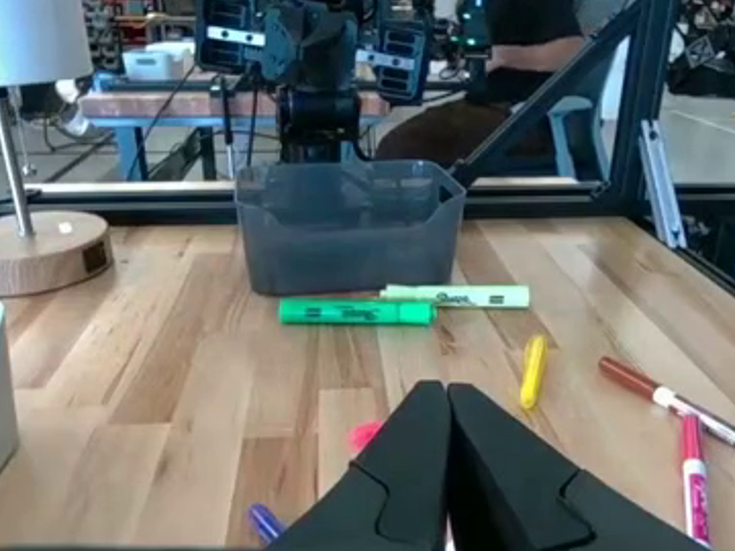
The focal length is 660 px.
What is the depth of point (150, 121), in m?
1.688
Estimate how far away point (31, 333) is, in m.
0.495
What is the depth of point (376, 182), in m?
0.671
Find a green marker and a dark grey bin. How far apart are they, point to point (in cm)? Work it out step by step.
Green marker: at (301, 309), depth ≈ 51.7 cm
Dark grey bin: at (352, 243), depth ≈ 54.9 cm
Difference in the image plane ≈ 6.6 cm
Depth difference = 54.9 − 51.7 = 3.2 cm
Total distance = √(difference in the image plane² + depth difference²) = √(6.6² + 3.2²) = 7.3 cm
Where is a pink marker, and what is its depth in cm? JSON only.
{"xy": [691, 468], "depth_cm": 34.7}
